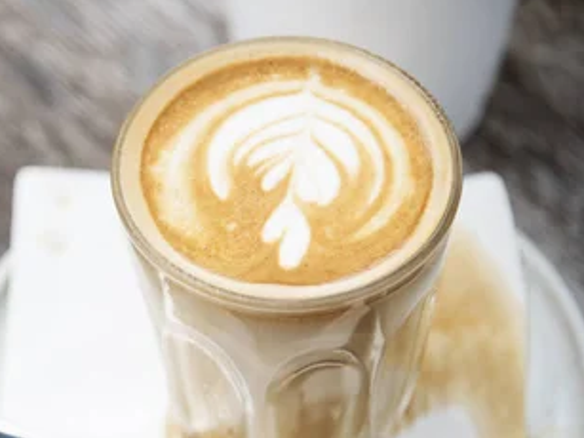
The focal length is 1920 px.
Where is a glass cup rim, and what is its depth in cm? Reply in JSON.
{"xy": [290, 292], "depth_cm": 43.3}
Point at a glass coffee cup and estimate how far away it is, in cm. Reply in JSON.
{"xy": [288, 248], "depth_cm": 44.4}
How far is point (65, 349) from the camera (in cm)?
50.7
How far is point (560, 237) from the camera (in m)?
0.535
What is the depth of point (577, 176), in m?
0.546
